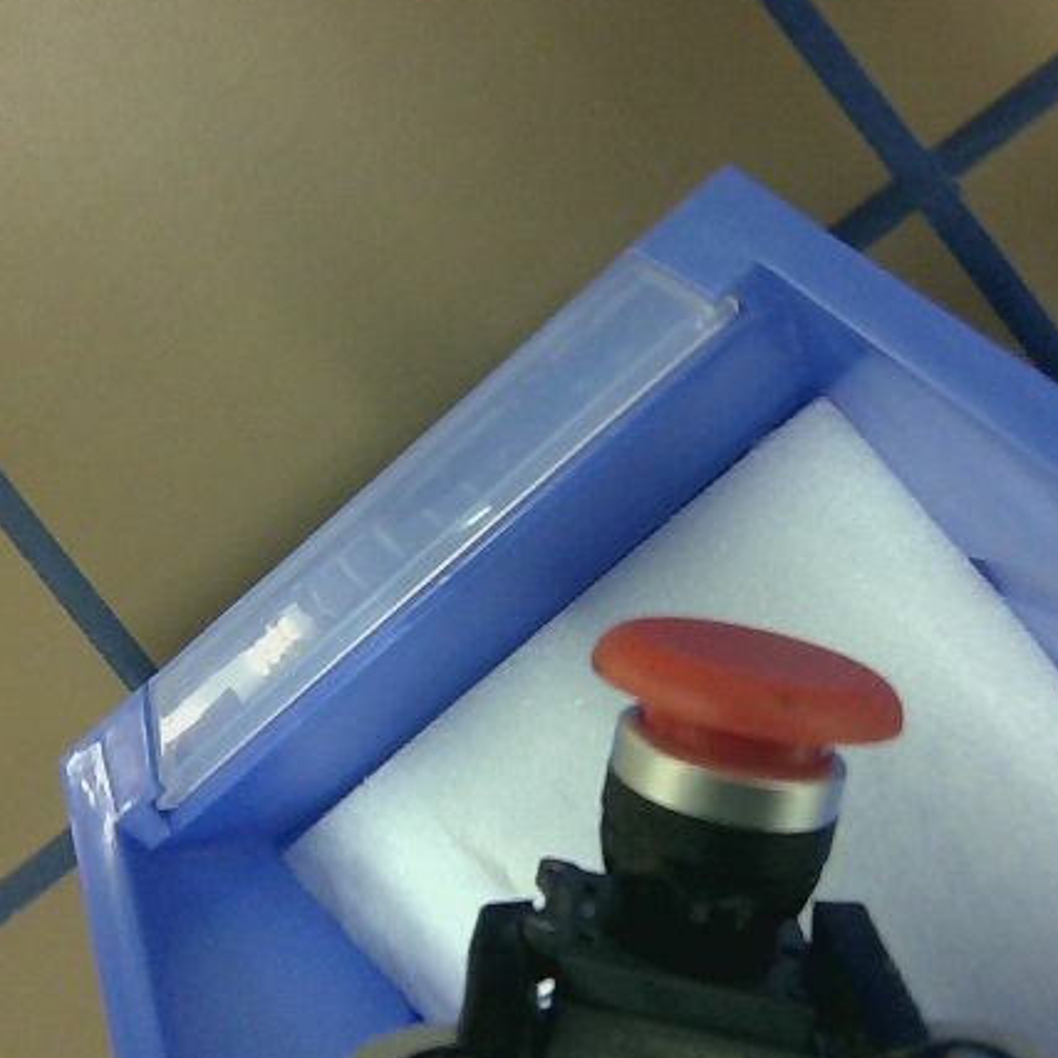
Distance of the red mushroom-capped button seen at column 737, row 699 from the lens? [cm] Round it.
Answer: 14 cm
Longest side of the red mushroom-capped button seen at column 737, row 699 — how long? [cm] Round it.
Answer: 4 cm
